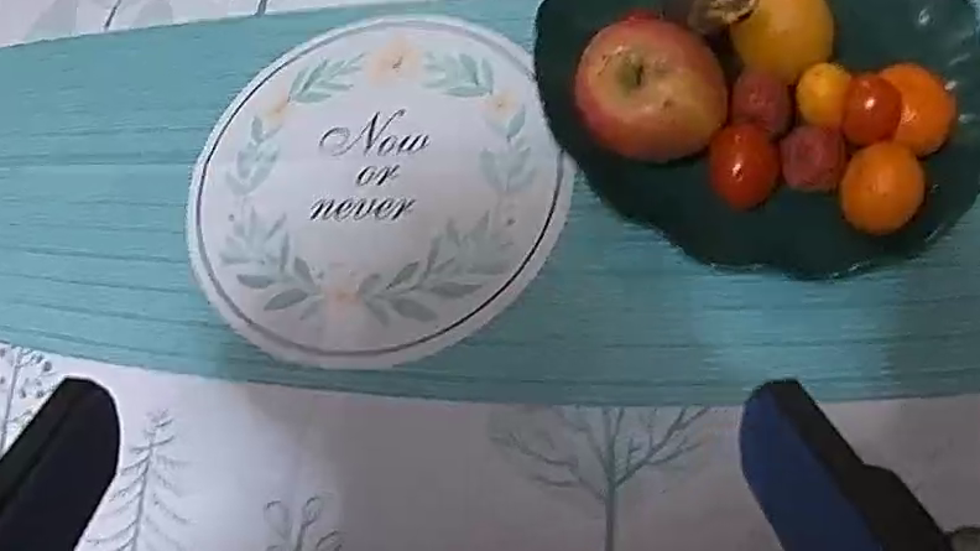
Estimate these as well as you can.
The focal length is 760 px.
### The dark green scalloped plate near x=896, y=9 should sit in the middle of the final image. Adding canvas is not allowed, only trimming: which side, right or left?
left

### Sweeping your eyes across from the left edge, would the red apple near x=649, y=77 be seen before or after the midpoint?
after

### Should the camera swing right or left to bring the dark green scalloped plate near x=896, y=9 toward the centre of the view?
right

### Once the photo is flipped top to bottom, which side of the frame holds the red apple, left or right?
right

